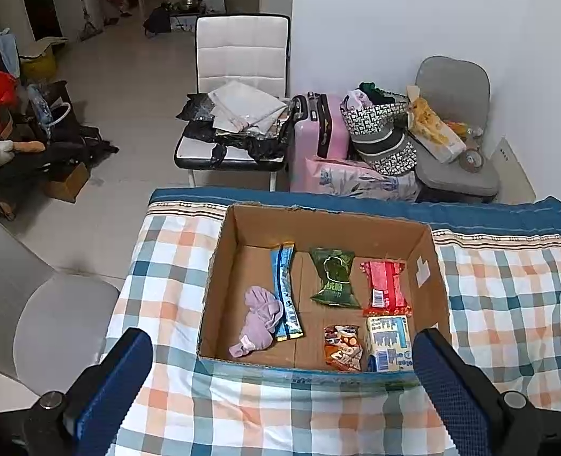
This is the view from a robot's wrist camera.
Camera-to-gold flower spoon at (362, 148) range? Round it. I can't spot any gold flower spoon.
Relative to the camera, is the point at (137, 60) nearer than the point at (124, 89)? No
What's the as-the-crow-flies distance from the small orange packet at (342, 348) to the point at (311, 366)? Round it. Just about 6 centimeters.
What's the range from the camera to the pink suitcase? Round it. Its depth is about 122 centimeters.
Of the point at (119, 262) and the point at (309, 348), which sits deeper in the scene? The point at (119, 262) is the farther one.
